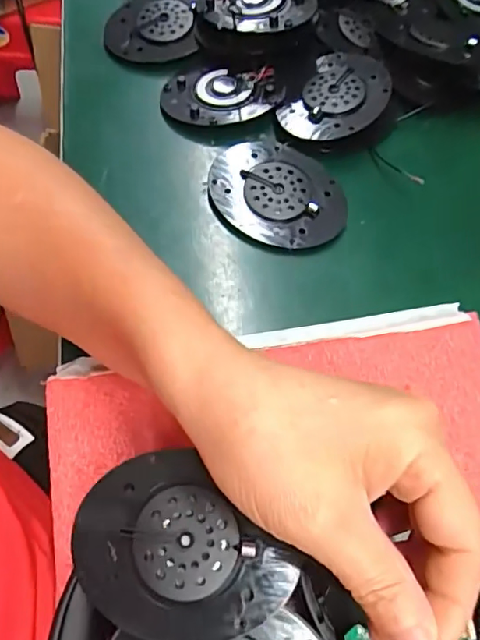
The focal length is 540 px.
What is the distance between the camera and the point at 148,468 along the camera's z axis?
0.222m

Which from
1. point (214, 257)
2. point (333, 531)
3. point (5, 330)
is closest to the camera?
point (333, 531)

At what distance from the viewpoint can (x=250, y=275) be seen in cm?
31.1

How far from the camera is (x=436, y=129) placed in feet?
1.206

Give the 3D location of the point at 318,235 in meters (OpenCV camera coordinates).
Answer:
(0.046, -0.050, 0.319)

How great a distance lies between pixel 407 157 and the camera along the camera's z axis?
1.194 feet

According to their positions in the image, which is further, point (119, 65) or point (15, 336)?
point (15, 336)

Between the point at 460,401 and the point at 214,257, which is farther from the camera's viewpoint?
the point at 214,257

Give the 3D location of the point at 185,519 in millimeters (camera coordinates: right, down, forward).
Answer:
(-22, 78, 211)

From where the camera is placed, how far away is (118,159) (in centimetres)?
33.9

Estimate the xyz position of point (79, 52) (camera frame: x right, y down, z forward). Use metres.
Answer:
(-0.110, -0.183, 0.367)

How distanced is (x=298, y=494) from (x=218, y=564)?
6.5 cm

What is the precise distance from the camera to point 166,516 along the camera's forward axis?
21.3 centimetres

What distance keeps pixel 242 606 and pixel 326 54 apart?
0.337 metres

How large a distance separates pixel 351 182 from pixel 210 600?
9.81 inches

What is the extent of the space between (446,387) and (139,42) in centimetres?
29.9

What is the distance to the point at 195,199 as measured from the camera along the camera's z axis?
1.075 ft

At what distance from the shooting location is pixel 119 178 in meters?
0.333

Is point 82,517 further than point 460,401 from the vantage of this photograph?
No

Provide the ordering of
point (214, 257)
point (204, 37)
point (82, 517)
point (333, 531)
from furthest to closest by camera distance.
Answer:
point (204, 37) > point (214, 257) > point (82, 517) > point (333, 531)

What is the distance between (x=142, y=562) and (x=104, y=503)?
0.028 m

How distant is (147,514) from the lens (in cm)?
21.3

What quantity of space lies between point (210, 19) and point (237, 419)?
0.299 m
